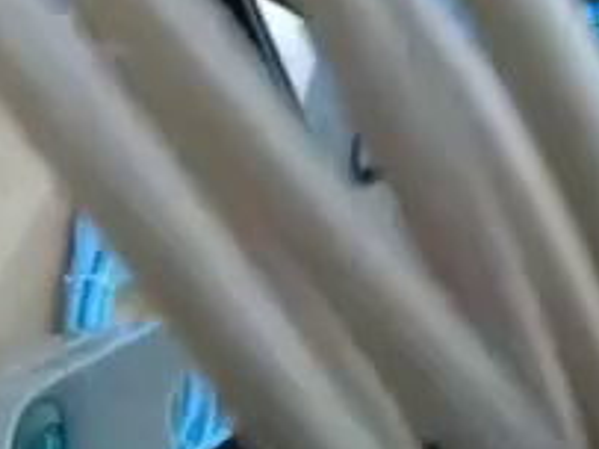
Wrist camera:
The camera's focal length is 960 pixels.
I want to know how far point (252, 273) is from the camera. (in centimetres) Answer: 7.0cm
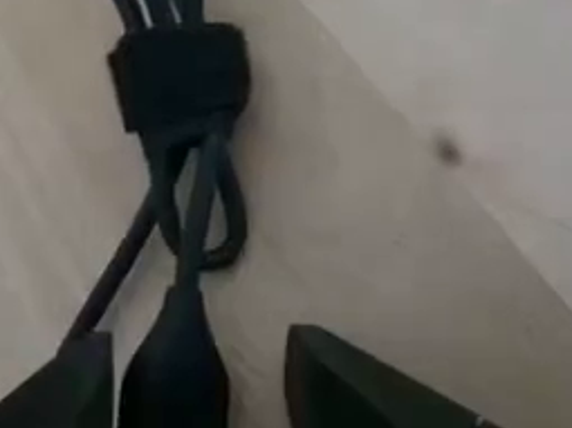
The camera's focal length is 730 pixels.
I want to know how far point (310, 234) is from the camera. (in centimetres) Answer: 10.7cm
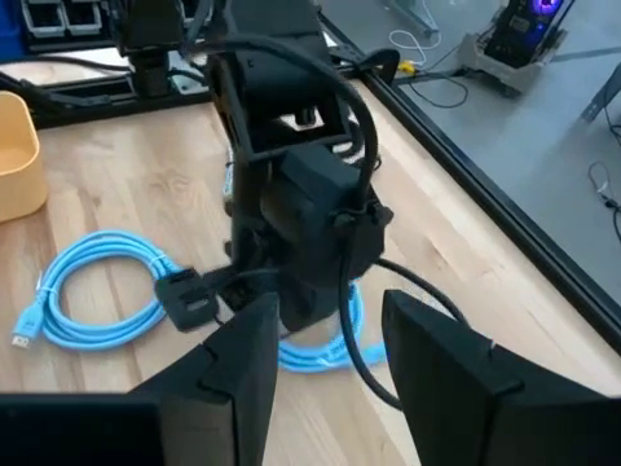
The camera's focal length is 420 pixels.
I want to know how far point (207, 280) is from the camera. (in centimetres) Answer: 33.3cm
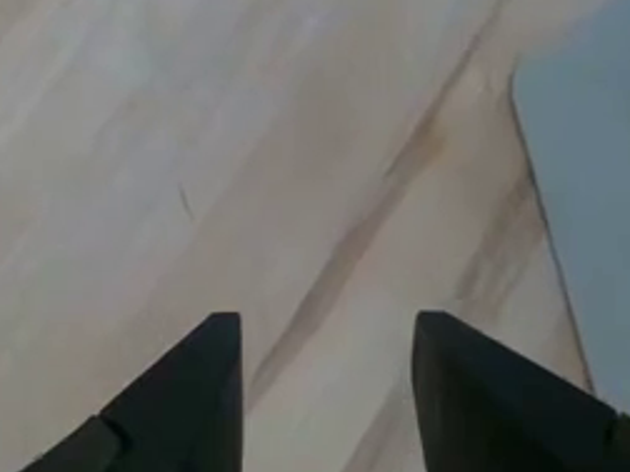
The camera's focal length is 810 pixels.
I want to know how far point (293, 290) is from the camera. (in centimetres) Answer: 29.5cm
